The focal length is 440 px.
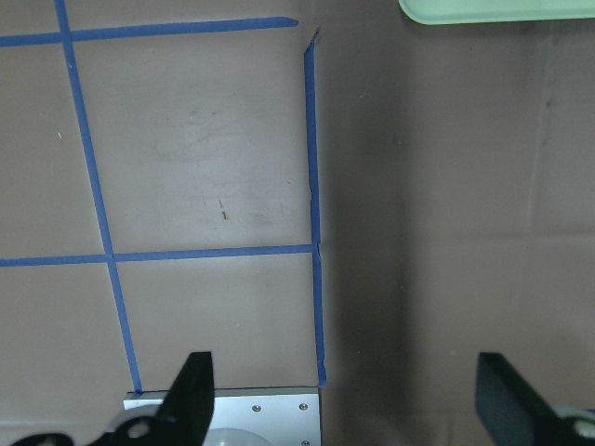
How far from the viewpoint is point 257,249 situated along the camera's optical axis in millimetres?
505

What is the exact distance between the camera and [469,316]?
1.738 ft

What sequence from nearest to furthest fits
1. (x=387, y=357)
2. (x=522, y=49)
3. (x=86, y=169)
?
(x=522, y=49), (x=86, y=169), (x=387, y=357)

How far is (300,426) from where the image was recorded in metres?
0.570

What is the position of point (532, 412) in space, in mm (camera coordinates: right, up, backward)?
(56, -47, -106)

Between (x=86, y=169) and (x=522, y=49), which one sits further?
(x=86, y=169)

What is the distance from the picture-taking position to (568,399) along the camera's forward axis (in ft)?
1.857

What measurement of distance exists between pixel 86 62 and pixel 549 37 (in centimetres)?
46.3

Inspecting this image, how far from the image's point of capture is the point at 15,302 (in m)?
0.532

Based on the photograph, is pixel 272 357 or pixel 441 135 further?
pixel 272 357

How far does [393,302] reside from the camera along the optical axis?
52.5 centimetres

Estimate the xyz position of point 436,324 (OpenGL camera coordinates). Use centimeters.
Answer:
(16.1, -12.7, -53.4)

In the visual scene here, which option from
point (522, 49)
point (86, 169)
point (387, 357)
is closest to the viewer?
point (522, 49)

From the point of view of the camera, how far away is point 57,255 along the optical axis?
0.510 m

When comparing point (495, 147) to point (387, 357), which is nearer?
point (495, 147)

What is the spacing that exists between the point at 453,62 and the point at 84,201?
1.388ft

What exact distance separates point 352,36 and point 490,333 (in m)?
0.384

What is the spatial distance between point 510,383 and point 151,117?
430mm

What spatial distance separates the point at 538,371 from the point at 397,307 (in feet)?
0.681

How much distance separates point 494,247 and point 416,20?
26.2cm

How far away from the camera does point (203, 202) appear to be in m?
0.486

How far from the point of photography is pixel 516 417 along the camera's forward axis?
0.113 meters

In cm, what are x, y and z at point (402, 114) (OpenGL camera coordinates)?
(10.1, 11.2, -45.4)
